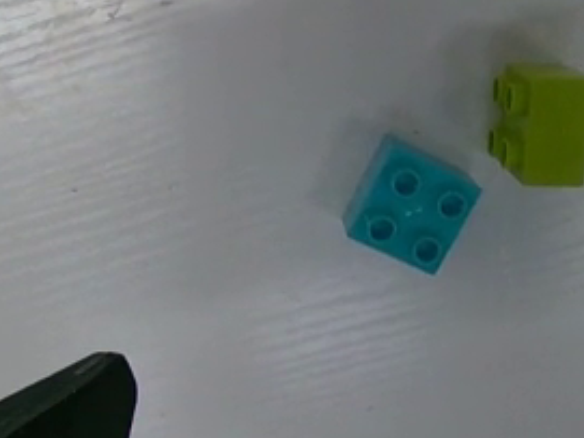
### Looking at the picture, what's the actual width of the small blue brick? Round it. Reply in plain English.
Probably around 0.03 m.

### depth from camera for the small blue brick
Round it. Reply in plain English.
0.26 m, roughly.

